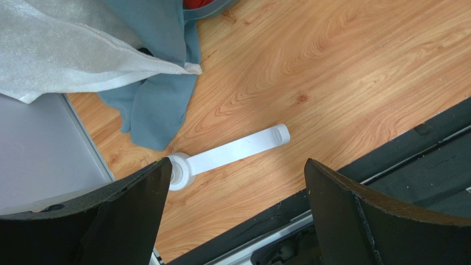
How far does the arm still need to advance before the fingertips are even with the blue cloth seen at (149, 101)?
Around 19.0cm to go.
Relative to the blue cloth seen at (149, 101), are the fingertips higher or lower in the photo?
The fingertips are lower in the photo.
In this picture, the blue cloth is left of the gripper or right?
From what I can see, left.
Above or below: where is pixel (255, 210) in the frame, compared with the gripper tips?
Pixel (255, 210) appears below the gripper tips in the frame.
